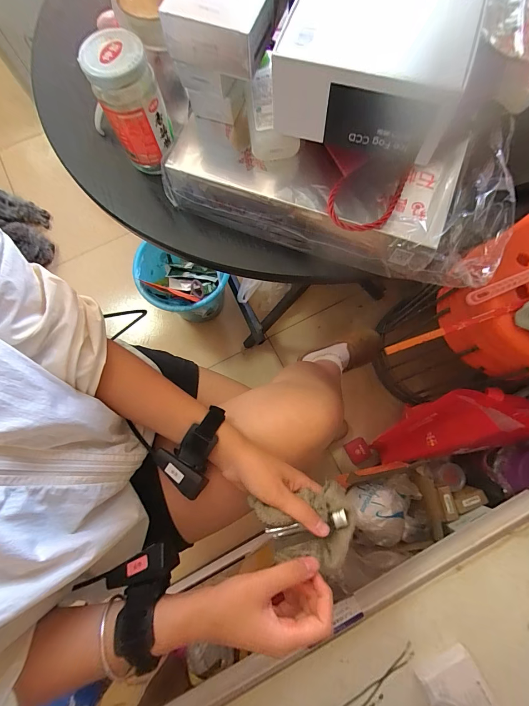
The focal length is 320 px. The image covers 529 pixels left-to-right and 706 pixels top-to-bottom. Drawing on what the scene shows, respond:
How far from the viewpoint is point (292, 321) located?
110.7 centimetres

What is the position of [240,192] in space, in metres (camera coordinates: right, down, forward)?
(-0.023, -0.160, 0.323)

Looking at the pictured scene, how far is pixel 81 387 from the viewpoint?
347mm

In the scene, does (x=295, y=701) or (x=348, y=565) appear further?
(x=348, y=565)

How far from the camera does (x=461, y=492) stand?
75.9 cm

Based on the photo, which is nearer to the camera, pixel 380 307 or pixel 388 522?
pixel 388 522

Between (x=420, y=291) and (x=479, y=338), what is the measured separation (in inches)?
18.43

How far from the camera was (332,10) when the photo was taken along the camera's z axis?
0.31 metres

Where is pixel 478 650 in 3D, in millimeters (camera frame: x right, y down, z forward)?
(293, 408, 446)

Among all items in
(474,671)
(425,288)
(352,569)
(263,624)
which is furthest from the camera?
(425,288)

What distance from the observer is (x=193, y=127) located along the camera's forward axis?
15.69 inches

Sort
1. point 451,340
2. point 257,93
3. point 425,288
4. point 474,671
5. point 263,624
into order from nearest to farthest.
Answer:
point 263,624
point 257,93
point 474,671
point 451,340
point 425,288

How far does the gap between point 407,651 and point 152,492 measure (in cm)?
41.9

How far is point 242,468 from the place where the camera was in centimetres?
36.9

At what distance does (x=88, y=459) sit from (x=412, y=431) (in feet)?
2.28

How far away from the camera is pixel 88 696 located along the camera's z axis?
0.69 meters

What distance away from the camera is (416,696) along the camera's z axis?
46.7 cm

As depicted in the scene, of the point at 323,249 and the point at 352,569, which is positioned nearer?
the point at 323,249

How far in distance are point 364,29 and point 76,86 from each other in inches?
14.79

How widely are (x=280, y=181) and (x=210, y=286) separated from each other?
660mm

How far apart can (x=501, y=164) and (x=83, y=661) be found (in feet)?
1.98

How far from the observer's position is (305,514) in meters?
0.34

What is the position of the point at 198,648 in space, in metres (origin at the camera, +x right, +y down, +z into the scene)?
(-0.134, 0.599, 0.659)
